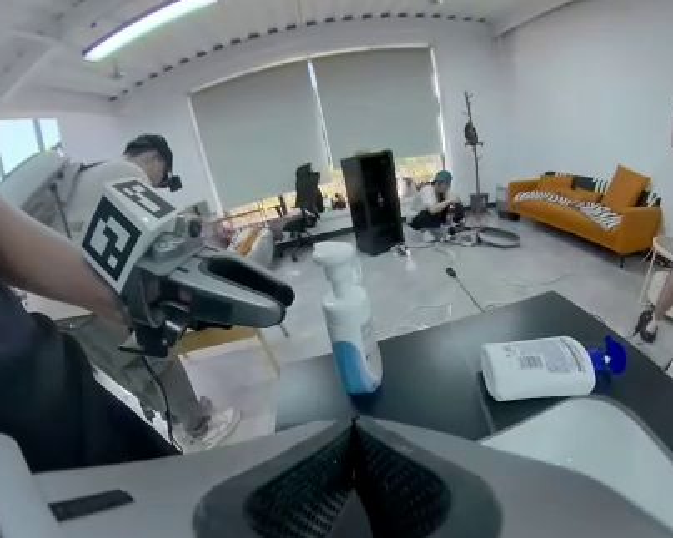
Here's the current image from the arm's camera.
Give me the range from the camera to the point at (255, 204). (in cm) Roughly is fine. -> 363
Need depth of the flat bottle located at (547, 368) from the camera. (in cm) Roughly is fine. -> 19
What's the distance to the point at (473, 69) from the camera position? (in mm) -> 2885
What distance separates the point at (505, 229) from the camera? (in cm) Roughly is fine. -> 271
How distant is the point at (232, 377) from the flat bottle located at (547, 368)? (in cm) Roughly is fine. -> 162
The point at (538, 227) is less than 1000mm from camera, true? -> nope
